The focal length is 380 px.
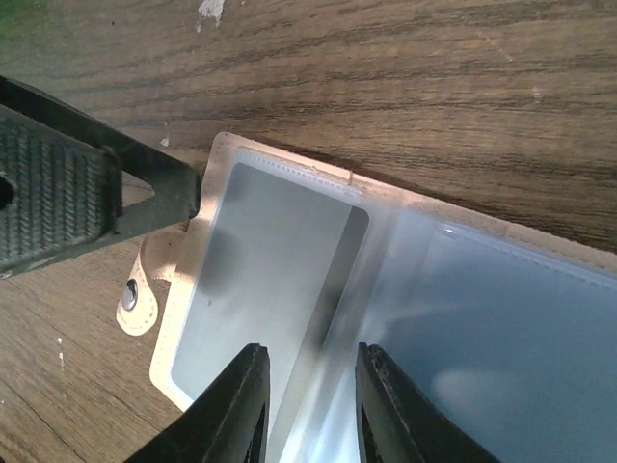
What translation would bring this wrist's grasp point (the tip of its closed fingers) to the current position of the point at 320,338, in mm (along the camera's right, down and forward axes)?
(2, -3, 14)

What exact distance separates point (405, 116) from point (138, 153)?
7.9 centimetres

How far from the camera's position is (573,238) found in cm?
8.4

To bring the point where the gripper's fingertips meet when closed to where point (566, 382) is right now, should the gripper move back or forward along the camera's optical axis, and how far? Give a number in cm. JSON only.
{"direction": "back", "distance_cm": 1.7}

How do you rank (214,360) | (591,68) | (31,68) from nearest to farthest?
(591,68), (214,360), (31,68)

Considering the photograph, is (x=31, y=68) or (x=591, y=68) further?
(x=31, y=68)

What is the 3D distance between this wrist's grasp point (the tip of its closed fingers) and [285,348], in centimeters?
2.2

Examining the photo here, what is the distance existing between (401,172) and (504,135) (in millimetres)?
27

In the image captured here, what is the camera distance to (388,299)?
10.0cm

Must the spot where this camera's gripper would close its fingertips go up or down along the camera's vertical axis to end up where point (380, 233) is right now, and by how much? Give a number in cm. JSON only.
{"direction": "up", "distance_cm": 3.4}

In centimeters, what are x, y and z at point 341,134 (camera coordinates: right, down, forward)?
(1.1, -3.0, 11.6)

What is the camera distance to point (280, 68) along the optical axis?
0.129m

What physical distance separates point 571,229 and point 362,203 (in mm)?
50

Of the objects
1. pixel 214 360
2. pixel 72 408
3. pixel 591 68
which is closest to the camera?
pixel 591 68

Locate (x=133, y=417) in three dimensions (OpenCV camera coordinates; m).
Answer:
(-0.077, 0.082, 0.165)

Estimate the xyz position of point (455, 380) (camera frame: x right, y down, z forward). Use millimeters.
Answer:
(36, 36, 90)

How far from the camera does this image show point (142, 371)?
0.532 ft

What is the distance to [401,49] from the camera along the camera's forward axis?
0.107 meters

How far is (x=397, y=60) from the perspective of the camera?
0.353 ft

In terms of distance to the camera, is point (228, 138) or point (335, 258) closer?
point (335, 258)

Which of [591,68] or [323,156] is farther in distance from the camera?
[323,156]

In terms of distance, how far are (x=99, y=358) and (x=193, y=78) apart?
0.137 m

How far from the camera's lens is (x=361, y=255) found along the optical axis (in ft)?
0.340

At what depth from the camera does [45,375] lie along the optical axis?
0.206 meters

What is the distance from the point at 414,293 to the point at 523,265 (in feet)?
0.085

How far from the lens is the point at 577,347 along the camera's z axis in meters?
0.077

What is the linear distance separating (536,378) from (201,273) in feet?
0.348
